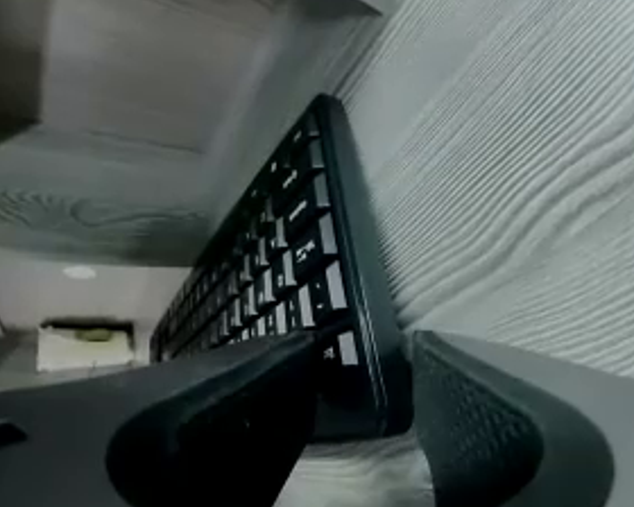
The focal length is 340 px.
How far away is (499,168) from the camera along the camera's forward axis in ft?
0.33

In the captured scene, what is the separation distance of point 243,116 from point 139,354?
1.936 feet

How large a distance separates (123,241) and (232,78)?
0.17 m

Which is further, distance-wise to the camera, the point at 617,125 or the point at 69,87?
the point at 69,87

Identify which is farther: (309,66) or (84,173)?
(84,173)

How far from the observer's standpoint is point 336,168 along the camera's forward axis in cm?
14.3

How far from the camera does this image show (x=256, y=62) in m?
0.26

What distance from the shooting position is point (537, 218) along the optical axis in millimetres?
90

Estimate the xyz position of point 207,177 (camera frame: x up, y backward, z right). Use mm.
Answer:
(72, -337, -111)

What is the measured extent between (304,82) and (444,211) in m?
0.13

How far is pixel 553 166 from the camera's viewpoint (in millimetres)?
84

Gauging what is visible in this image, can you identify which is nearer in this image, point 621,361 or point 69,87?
point 621,361

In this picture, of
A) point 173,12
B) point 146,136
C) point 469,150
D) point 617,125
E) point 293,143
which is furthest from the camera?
point 146,136

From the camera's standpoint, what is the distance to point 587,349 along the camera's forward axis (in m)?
0.08

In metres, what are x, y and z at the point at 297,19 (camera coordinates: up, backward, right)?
(0.165, -0.208, -0.019)

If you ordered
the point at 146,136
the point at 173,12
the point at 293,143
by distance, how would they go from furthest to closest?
the point at 146,136 → the point at 173,12 → the point at 293,143

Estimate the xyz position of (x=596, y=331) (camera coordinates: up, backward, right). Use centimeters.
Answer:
(-2.6, -7.8, 7.4)

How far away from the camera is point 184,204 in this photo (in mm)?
322

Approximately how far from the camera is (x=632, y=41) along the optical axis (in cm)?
5.8

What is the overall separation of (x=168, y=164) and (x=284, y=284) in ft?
0.80

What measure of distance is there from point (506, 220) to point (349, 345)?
0.07m

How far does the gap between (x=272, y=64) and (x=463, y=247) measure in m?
0.21

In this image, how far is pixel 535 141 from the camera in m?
0.09
